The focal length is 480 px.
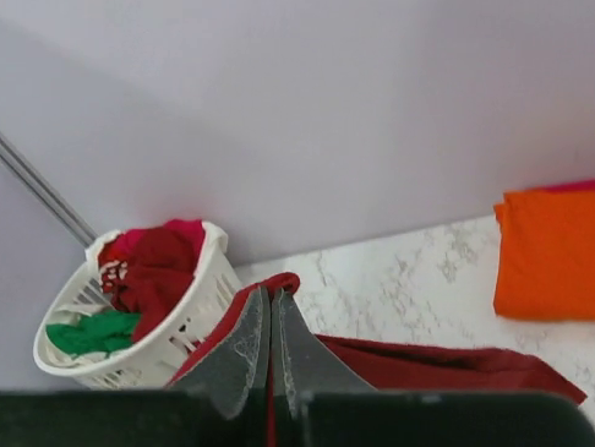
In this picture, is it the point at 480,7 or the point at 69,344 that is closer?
the point at 480,7

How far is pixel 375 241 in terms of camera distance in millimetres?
913

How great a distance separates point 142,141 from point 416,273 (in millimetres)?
546

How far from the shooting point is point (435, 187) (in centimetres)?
81.6

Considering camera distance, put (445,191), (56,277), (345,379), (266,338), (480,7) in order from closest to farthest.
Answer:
(345,379) < (266,338) < (480,7) < (445,191) < (56,277)

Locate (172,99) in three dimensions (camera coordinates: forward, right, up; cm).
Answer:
(80.5, -21.3, 20.9)

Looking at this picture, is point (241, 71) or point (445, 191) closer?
point (241, 71)

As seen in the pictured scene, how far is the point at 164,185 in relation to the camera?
37.11 inches

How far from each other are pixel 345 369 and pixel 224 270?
32.50 inches

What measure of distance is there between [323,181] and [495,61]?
330 mm

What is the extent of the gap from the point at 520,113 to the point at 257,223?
1.653ft

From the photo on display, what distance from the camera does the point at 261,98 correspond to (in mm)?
769

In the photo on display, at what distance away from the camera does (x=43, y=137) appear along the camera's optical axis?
0.924 m

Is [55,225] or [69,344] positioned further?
[55,225]

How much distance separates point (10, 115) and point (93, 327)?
0.444 meters

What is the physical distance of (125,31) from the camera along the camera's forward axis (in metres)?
0.738

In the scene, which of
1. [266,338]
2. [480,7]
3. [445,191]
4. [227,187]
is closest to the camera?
[266,338]

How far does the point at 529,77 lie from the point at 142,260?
73.4cm

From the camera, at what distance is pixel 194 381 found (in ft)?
0.259

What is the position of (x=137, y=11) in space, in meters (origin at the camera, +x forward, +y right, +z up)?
(0.712, -0.240, 0.318)

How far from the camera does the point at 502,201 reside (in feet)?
2.646

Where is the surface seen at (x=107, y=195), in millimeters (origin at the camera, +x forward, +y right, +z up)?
(998, -404, 60)

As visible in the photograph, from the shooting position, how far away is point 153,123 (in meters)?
0.845
